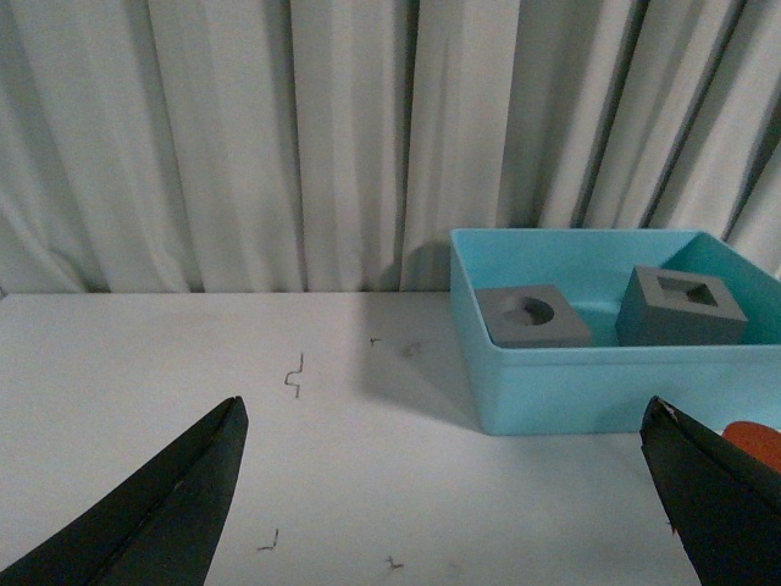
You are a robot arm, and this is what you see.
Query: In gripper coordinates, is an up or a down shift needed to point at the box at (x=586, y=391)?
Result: down
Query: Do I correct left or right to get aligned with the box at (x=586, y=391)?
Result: right
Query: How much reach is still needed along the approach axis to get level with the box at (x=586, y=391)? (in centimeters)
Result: 23.4 cm
